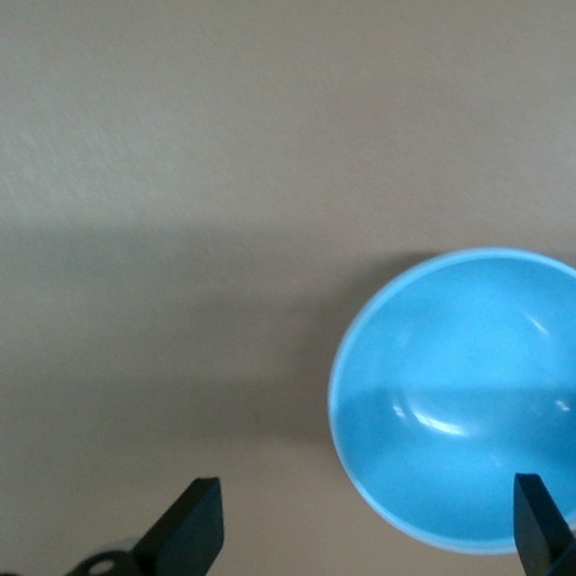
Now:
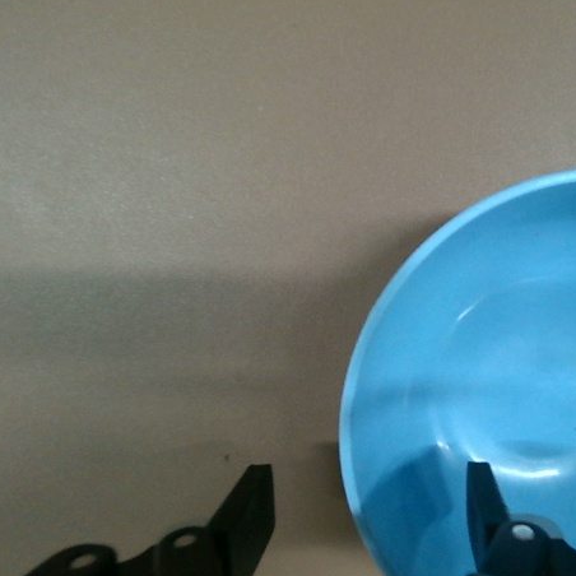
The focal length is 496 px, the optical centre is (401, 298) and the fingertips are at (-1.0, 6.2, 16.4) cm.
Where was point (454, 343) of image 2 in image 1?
[409, 339]
